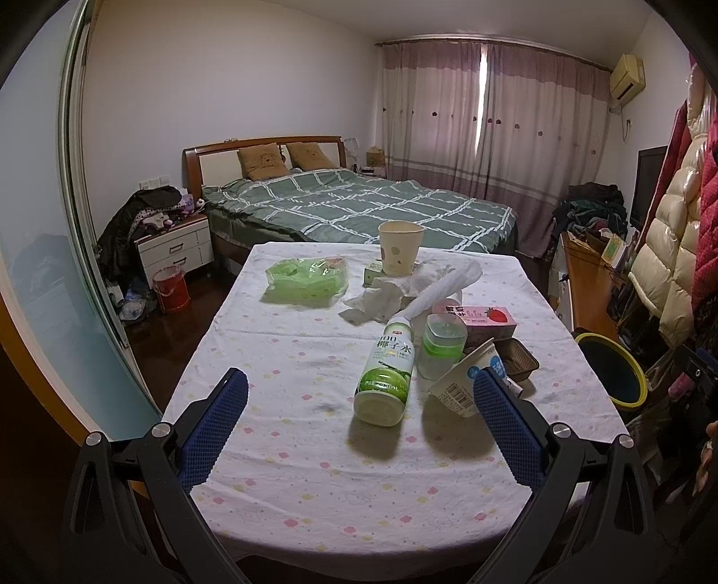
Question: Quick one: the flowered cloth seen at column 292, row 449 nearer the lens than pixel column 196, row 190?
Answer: yes

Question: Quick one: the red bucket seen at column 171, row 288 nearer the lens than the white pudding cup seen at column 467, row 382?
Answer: no

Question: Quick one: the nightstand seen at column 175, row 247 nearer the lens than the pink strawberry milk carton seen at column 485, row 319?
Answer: no

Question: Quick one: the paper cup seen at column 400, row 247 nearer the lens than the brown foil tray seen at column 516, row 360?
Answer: no

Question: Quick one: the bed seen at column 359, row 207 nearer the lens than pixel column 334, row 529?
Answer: no

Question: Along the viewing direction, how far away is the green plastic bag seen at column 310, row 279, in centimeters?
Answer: 47.8 cm

